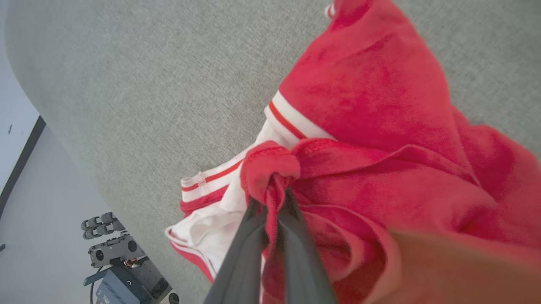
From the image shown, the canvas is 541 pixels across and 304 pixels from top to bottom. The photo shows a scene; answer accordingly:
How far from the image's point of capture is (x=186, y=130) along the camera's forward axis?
6.03 inches

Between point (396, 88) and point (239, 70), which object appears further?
point (239, 70)

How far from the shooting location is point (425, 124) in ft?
0.31

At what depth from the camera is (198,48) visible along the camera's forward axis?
151mm

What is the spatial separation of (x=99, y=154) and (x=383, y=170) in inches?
8.94

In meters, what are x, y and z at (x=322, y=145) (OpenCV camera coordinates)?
(0.026, -0.003, 0.103)

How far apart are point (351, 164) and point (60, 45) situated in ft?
0.96

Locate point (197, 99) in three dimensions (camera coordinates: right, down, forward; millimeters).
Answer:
(-53, -37, 150)

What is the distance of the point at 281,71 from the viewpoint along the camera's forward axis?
134mm

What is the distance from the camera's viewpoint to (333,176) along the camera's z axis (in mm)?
105

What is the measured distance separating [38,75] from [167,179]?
206mm

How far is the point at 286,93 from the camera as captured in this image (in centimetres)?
11.0

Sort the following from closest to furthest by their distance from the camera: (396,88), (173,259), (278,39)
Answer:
(396,88) < (278,39) < (173,259)

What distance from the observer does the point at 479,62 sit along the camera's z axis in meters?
0.10

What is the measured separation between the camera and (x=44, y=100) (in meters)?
0.21

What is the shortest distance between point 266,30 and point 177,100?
0.267ft

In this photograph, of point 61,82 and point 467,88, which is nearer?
point 467,88

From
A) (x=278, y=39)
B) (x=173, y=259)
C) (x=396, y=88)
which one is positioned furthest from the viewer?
(x=173, y=259)

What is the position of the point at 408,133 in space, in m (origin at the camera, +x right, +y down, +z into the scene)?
(0.064, -0.008, 0.096)

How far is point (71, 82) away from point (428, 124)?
0.949 feet

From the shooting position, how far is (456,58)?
0.11 m

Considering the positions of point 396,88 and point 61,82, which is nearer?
point 396,88

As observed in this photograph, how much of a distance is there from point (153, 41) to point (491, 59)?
0.22 m
